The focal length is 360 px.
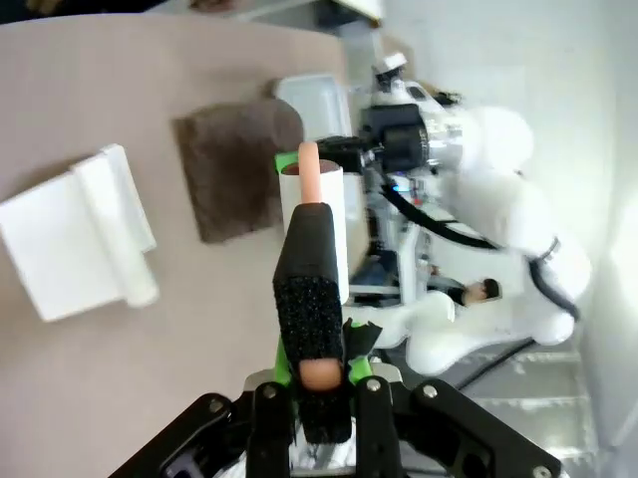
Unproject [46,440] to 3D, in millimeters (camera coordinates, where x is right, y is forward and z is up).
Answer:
(-240, 213, -158)

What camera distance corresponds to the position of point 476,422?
87mm

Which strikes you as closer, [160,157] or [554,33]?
[160,157]

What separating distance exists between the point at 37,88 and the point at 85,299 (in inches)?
7.16

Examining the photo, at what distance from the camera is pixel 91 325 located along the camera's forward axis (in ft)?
0.901

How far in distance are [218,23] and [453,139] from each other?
34.6 centimetres

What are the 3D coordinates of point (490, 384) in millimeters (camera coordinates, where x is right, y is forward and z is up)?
(1650, 3190, -1272)

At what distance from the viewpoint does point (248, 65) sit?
1.566ft

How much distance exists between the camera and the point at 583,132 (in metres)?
2.733

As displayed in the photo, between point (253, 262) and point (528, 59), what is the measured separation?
3.495 metres

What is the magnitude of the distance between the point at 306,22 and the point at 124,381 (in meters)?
3.192

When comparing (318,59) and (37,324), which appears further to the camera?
(318,59)

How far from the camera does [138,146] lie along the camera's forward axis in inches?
12.51

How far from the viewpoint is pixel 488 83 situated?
2.942m

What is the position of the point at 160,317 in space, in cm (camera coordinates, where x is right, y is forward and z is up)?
(-17.7, 35.7, -6.4)

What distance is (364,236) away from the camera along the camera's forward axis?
3.379ft

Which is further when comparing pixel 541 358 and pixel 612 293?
pixel 541 358

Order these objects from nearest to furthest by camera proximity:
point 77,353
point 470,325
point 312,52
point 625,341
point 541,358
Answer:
1. point 77,353
2. point 312,52
3. point 470,325
4. point 625,341
5. point 541,358

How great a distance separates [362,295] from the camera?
2.464 metres

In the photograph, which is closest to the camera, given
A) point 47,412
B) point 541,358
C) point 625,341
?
point 47,412

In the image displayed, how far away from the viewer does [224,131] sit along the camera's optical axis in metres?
0.380

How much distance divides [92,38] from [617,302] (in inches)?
149.76

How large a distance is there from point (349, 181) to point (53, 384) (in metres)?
0.749
